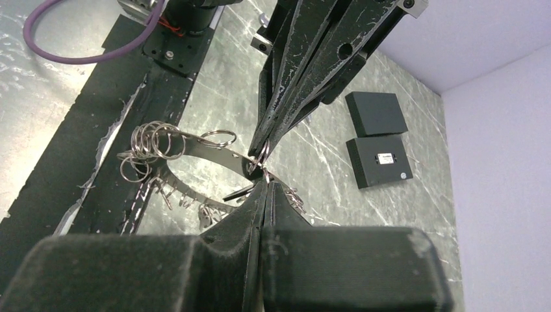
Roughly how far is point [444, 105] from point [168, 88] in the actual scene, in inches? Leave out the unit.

32.5

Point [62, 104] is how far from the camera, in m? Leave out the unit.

0.330

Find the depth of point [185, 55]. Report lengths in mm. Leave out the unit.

432

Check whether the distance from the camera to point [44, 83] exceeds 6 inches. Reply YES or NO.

YES

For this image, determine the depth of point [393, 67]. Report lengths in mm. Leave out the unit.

781

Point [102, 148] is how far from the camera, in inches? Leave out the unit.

13.3

